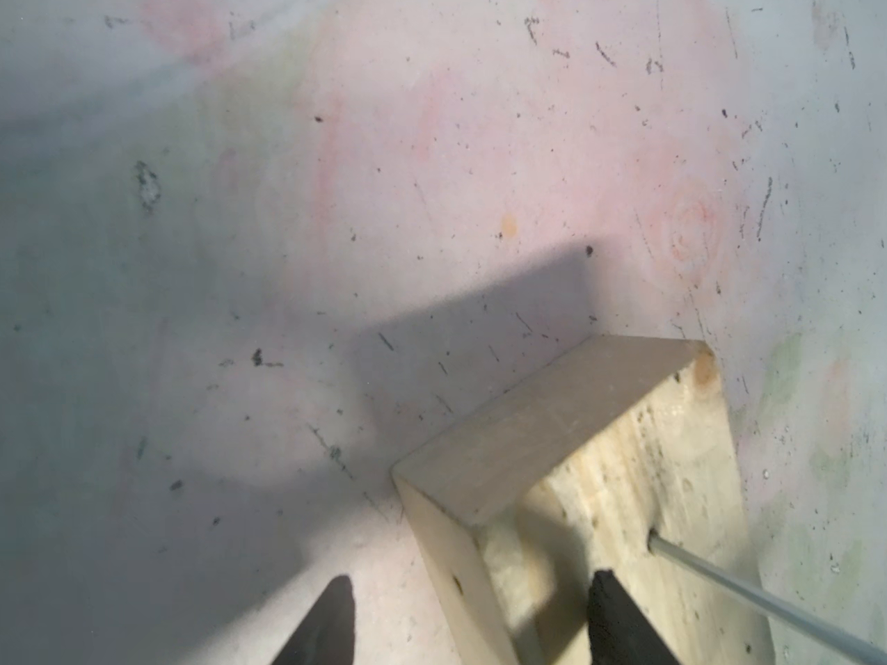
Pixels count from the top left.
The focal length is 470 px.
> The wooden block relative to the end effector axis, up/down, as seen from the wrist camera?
2.2 cm up
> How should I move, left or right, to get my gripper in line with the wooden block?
Right
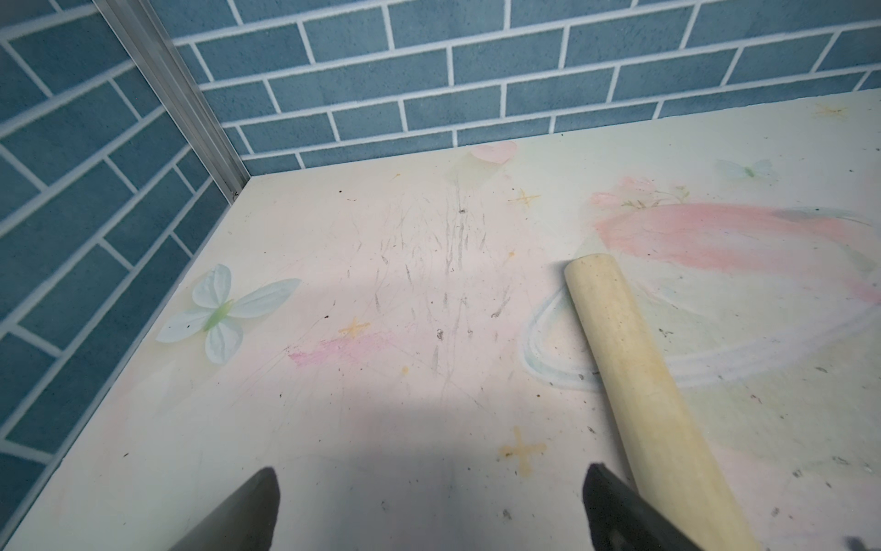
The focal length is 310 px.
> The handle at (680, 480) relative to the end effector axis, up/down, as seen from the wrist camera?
3.7 cm down
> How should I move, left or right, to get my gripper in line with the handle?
Right
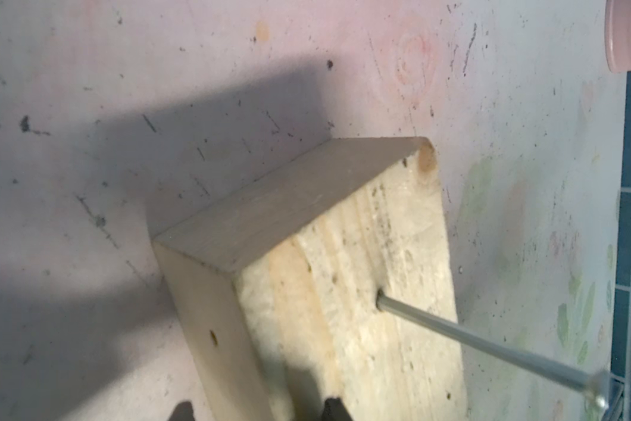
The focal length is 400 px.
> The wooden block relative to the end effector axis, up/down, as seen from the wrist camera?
3.6 cm up
